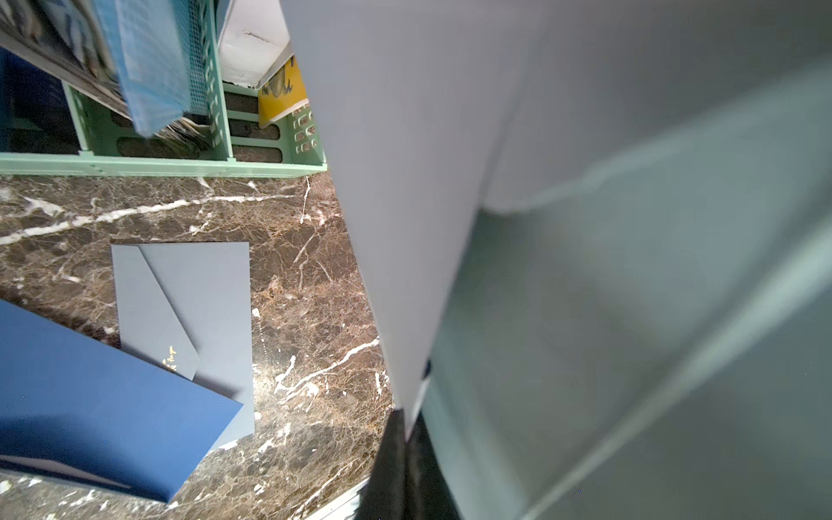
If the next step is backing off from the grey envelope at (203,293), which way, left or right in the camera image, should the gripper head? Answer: Right
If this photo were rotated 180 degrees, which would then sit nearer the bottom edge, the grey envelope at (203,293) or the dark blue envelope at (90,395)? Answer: The grey envelope
